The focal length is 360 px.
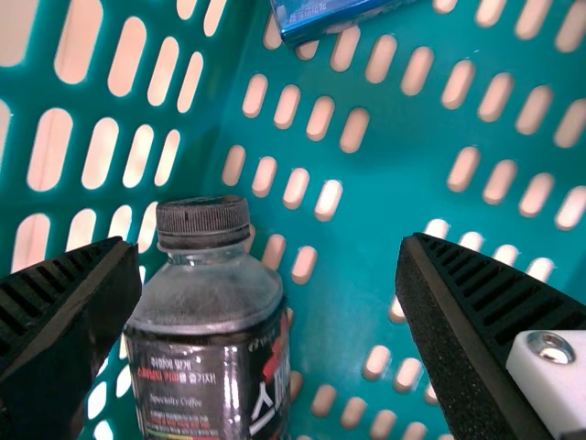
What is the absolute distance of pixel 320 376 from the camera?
0.20 m

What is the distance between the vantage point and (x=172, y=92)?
144 millimetres

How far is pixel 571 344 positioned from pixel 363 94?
137mm

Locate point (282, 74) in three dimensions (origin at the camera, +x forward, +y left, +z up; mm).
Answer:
(176, 5, 69)

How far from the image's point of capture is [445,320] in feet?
0.26

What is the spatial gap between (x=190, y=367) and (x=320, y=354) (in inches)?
3.39

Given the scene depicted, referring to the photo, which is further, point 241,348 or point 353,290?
point 353,290

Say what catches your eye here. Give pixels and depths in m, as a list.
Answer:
- coffee bottle (206, 357): 0.135 m

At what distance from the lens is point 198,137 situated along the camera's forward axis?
0.17 metres

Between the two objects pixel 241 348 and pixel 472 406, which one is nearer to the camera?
pixel 472 406

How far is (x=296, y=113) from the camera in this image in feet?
0.59

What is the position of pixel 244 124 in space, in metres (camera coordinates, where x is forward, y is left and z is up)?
(0.184, 0.025, 0.046)

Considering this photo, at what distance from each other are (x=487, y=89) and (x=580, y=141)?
4.8 cm

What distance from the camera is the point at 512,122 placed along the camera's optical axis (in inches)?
6.46

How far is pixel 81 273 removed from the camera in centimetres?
9.3

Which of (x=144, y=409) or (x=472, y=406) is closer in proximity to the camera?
(x=472, y=406)

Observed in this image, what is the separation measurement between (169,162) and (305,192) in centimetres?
6.7

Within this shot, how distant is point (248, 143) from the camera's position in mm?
185
